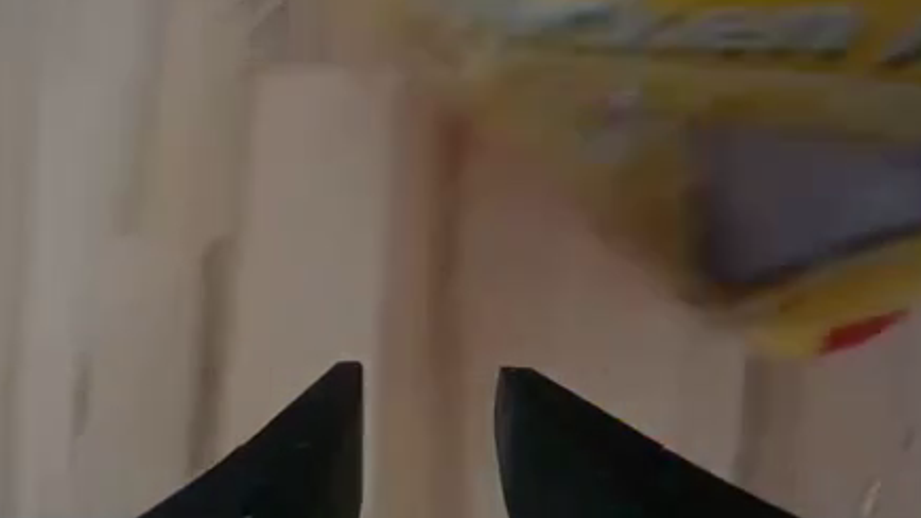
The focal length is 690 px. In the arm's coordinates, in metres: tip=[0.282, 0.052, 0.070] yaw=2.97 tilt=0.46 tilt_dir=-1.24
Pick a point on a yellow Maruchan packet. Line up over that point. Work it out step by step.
Yellow Maruchan packet: at (760, 54)
Going straight down, the gripper lands at: (482, 368)
Offset right in the picture: about 0.070 m
Offset up in the picture: about 0.079 m
Picture right, in the arm's axes = (cos(yaw), sin(yaw)) = (cos(2.97), sin(2.97)) = (-0.985, 0.171)
Picture up, in the arm's axes = (-sin(yaw), cos(yaw)) = (-0.171, -0.985)
Move = offset right * picture right + offset up * picture up = 0.070 * (-0.985, 0.171) + 0.079 * (-0.171, -0.985) = (-0.082, -0.066) m
Target = tip + move = (0.282, 0.052) + (-0.082, -0.066) = (0.200, -0.014) m
Distance to move = sqrt((-0.082)^2 + (-0.066)^2) = 0.105 m
Lined up to begin with (within 0.02 m)? 0.105 >= 0.02, so no
